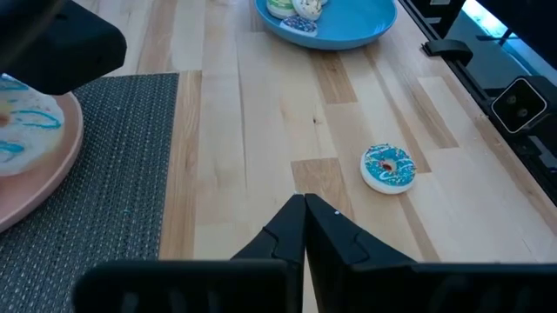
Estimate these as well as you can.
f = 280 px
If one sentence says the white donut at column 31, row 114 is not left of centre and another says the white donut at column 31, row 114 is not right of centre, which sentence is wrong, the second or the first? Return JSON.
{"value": "the first"}
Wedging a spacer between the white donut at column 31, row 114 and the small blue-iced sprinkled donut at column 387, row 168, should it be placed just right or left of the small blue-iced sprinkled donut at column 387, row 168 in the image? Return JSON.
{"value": "left"}
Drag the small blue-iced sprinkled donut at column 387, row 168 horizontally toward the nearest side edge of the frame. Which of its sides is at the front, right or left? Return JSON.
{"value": "right"}
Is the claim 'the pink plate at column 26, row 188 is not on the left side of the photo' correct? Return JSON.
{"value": "no"}
